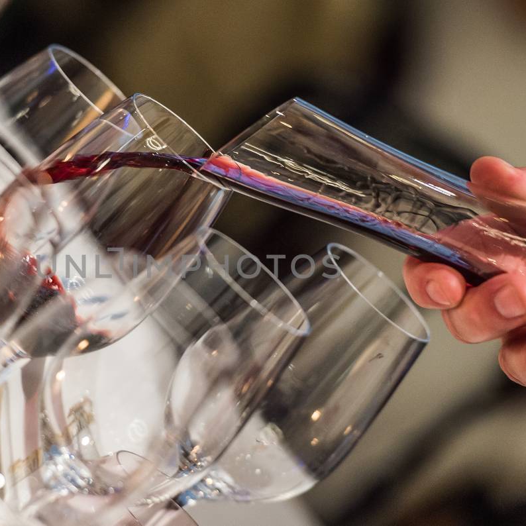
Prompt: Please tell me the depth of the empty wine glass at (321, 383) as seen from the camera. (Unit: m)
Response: 0.493 meters.

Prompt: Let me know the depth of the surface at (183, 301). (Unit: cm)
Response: 48.0 centimeters.

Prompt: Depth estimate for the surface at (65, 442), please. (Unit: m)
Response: 0.433 meters.

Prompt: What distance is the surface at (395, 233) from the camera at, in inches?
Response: 19.6 inches.

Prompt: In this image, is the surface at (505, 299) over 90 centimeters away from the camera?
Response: No.

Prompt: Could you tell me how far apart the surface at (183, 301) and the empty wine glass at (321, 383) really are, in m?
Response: 0.066 meters.

